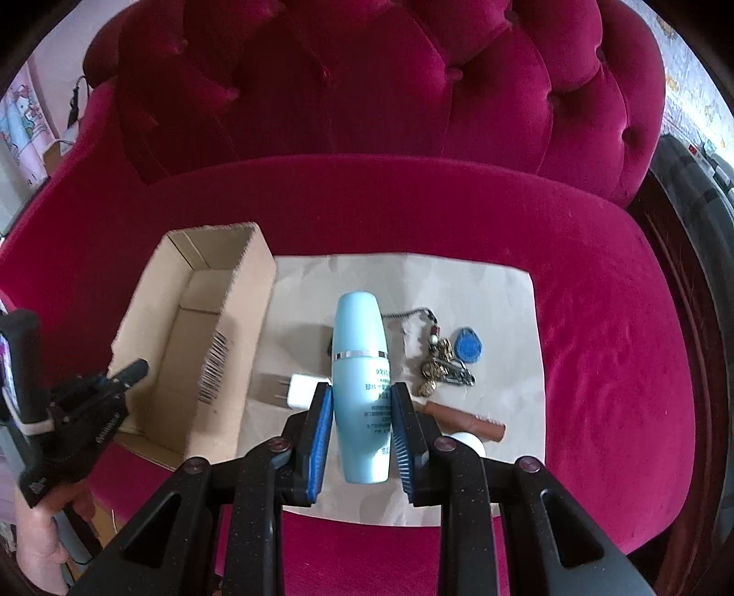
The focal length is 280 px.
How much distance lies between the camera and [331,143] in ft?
1.286

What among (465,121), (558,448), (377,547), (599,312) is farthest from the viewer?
(465,121)

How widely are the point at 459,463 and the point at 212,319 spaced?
0.264m

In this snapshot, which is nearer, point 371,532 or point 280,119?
point 371,532

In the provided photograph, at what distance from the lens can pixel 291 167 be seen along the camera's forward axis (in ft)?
1.234

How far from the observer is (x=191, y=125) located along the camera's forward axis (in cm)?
35.2

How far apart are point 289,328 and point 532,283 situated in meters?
0.254

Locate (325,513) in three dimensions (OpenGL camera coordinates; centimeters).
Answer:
(-2.9, -15.0, -17.9)

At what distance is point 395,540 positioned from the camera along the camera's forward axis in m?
0.174

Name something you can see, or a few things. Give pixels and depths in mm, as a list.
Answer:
- white charger plug (301,390): 208 mm
- light blue bottle (360,361): 115 mm
- blue fob (469,346): 238 mm
- brown tube (467,423): 201 mm

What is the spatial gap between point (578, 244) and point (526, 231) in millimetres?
88

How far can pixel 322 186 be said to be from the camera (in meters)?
0.345

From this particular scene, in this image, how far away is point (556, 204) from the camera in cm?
32.6

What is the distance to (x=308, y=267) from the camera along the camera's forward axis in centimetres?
28.0

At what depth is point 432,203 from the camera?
32.1 centimetres

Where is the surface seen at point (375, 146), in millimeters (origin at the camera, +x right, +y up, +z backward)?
(19, 274, -390)

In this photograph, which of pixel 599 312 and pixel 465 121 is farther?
pixel 465 121

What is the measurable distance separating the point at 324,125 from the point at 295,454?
0.450 meters
